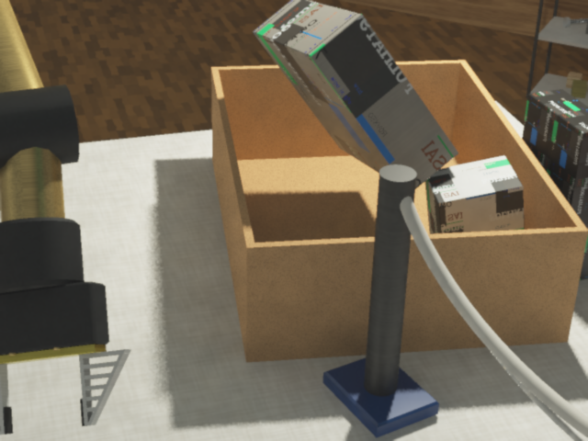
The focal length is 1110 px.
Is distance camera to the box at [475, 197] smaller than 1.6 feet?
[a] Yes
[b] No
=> b
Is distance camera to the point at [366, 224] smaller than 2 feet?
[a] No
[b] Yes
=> a
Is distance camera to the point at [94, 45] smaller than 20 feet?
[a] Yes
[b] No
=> a
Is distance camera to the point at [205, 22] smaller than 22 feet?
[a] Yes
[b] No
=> a
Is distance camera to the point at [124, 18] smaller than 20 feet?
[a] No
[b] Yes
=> b
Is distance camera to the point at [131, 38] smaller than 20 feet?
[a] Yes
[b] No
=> a
